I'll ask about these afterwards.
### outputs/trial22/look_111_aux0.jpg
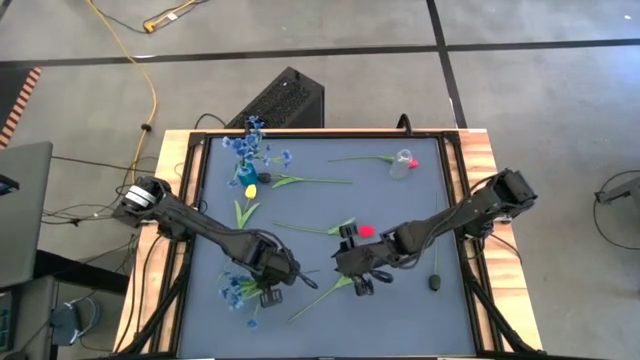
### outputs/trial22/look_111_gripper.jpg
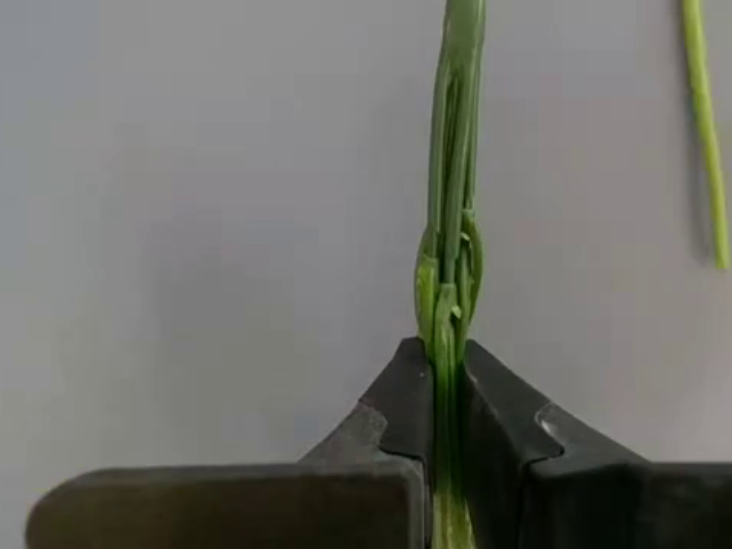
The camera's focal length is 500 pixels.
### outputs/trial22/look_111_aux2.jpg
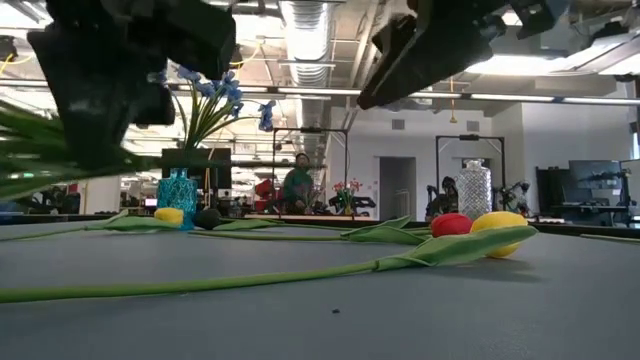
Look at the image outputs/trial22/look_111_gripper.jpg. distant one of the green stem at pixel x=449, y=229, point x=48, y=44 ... Point x=48, y=44
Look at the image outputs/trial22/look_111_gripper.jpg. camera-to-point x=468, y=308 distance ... 9.9 centimeters
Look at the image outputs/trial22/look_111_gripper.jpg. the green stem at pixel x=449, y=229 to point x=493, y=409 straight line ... 3.8 centimeters
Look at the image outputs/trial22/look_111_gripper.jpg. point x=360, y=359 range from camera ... 15.8 centimeters
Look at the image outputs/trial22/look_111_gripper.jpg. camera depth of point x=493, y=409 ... 7.1 centimeters
